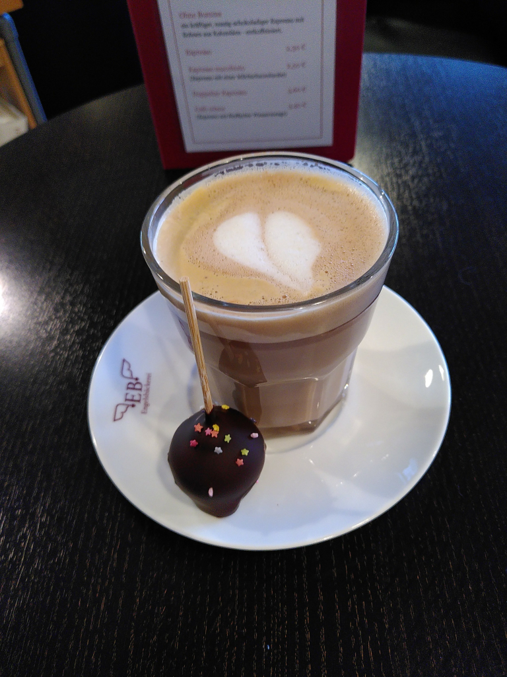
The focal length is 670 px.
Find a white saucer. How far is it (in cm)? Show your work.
Pixel: (299, 474)
Endpoints: (90, 433), (445, 430)
Span in pixels = √((445 - 90)² + (433 - 430)²) = 355 px
Actual span ≈ 14.1 cm
Depth = focal length × actual span / span in pixels = 670 × 14.1 / 355 = 26.6 cm
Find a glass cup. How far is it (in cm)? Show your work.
Pixel: (277, 336)
Endpoints: (243, 156), (302, 430)
Span in pixels = √((302 - 243)² + (430 - 156)²) = 280 px
Actual span ≈ 10.6 cm
Depth = focal length × actual span / span in pixels = 670 × 10.6 / 280 = 25.4 cm
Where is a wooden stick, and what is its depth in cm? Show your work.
Pixel: (196, 342)
Endpoints: (184, 278), (209, 413)
Span in pixels = √((209 - 184)² + (413 - 278)²) = 137 px
Actual span ≈ 4.6 cm
Depth = focal length × actual span / span in pixels = 670 × 4.6 / 137 = 22.5 cm
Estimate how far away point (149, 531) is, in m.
0.246
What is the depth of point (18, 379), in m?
0.305
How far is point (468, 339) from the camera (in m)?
0.300
